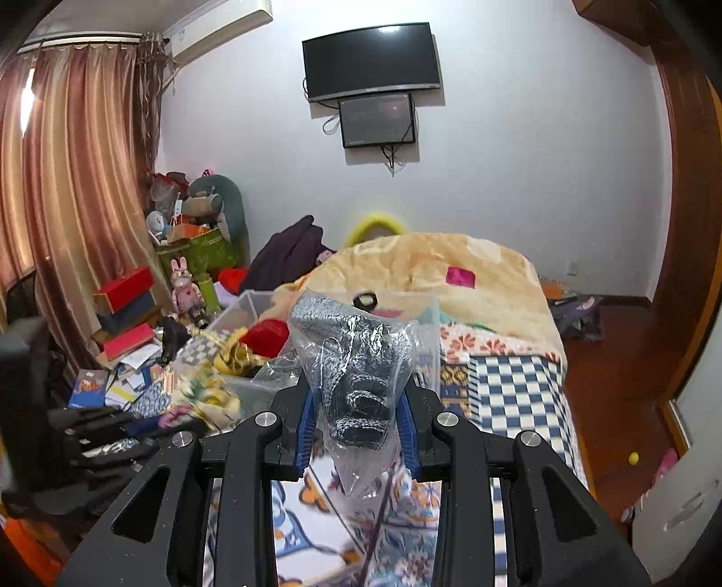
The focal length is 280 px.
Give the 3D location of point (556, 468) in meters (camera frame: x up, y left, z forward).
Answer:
(-0.044, -0.053, 0.048)

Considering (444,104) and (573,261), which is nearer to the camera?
(444,104)

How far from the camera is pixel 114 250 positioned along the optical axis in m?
1.286

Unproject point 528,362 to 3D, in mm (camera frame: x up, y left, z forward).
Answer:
(-74, -207, 276)

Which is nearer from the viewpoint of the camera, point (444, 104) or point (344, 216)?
point (444, 104)

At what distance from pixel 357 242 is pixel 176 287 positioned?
3.429 feet

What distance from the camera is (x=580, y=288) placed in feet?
4.613

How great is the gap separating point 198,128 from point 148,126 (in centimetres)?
45.5

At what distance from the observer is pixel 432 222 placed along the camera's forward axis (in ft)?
4.951

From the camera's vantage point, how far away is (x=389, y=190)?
1.486 metres

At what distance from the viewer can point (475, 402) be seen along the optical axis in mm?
250

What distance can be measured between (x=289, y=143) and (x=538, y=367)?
5.564 feet

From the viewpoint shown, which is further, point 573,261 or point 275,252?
point 573,261

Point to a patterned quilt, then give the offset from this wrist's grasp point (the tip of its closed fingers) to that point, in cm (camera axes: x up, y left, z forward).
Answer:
[510, 384], offset (-5.5, -17.0, 12.9)

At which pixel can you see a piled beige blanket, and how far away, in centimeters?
[451,271], 74.9 centimeters

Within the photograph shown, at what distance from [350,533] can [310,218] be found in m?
1.108

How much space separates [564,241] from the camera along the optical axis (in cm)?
131.7

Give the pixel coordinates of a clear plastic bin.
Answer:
(246, 312)

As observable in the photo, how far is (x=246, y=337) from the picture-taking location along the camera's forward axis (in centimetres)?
25.7

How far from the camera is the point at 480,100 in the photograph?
3.600 ft
